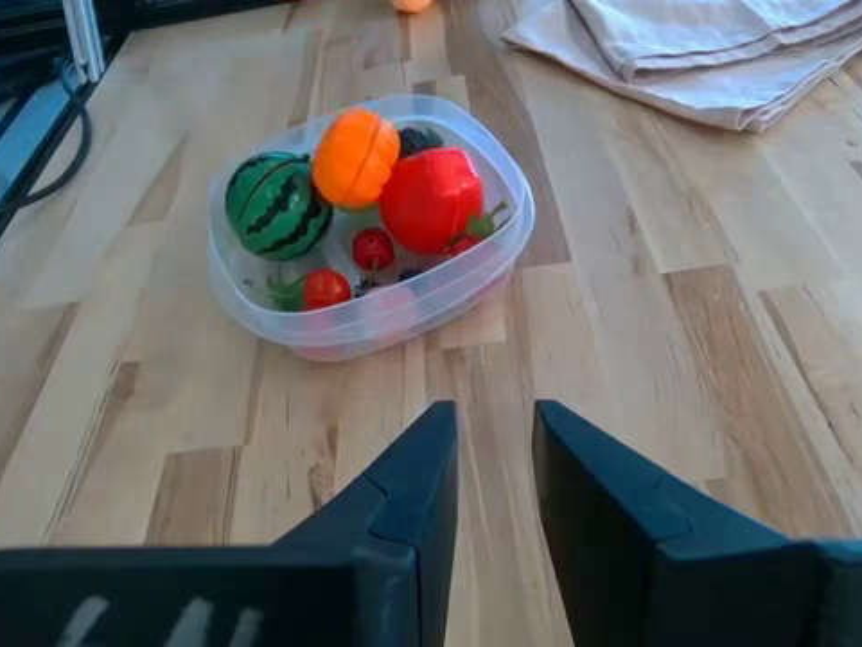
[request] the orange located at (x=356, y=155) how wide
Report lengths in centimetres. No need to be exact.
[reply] That'd be about 4 cm.
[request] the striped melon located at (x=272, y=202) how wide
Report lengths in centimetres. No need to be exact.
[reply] That'd be about 5 cm.
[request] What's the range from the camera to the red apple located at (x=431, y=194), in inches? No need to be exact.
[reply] Maybe 12 in.
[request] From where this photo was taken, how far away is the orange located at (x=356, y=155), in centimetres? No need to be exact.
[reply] It's 29 cm away.
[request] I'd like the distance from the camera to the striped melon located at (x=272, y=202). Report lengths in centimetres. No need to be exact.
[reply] Roughly 30 cm from the viewpoint.
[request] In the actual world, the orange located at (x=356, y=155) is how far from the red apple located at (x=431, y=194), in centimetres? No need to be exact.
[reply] Roughly 4 cm.
